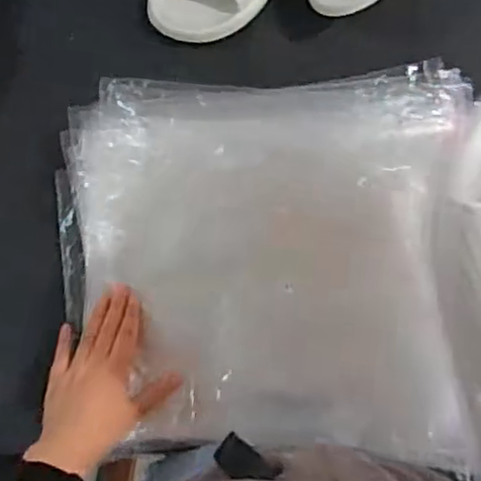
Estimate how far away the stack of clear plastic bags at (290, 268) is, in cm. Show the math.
Edge pixels: (61, 273), (433, 276)
Physical size ≈ 35.9 cm
Apparent size = √((433 − 61)² + (276 − 273)²) = 372 px
Focal length ≈ 650 px
Depth = focal length × physical size / apparent size = 650 × 35.9 / 372 = 62.7 cm
